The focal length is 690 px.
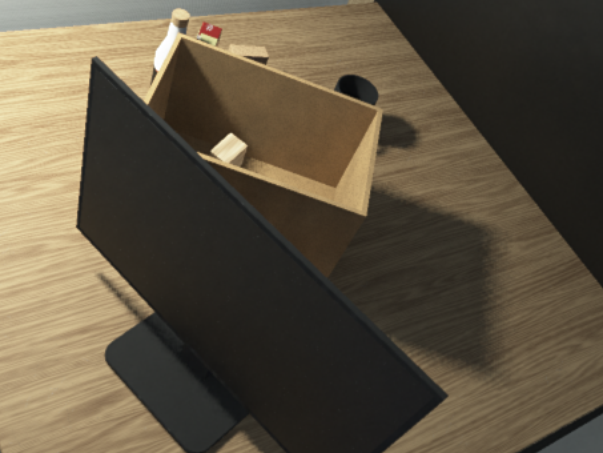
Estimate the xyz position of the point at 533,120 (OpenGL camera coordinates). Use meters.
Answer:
(0.502, 0.229, -1.515)

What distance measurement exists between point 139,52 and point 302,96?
430mm

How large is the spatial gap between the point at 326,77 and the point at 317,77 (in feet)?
0.079

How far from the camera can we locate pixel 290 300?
771 millimetres

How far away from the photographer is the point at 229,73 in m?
1.221

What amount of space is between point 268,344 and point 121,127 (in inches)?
12.60

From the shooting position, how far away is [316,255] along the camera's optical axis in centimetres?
115.4

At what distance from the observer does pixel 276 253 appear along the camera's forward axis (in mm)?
748

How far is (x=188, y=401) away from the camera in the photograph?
1.017 metres

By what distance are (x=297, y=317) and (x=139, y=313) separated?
15.88 inches

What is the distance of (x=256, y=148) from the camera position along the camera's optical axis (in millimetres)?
1344

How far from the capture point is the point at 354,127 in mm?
1262

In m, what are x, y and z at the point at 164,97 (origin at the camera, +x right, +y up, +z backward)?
(-0.245, 0.229, -1.229)

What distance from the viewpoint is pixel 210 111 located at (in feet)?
4.241

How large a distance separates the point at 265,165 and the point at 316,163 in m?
0.101

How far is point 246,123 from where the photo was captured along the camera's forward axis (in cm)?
130.0

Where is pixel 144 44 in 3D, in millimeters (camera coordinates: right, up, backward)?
(-335, 387, -1471)
